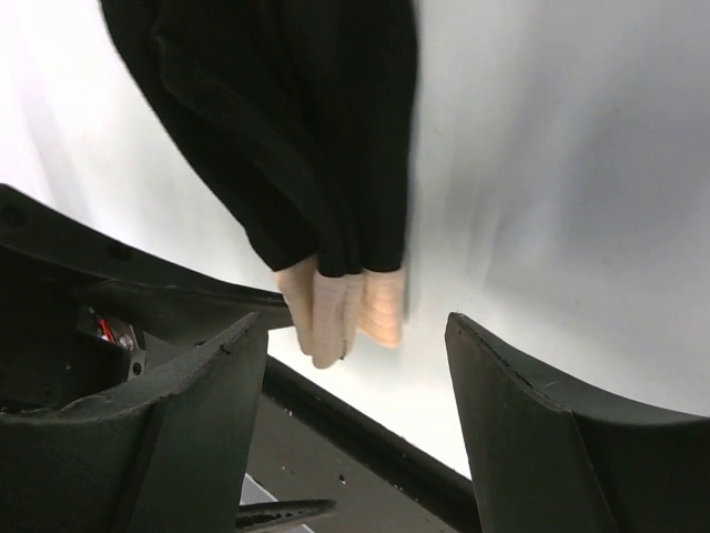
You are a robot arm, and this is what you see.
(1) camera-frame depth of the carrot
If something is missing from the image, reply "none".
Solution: none
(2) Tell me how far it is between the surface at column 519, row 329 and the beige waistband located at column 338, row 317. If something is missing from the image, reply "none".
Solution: They're about 7.3 centimeters apart.
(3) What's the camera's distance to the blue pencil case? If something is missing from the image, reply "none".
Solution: none
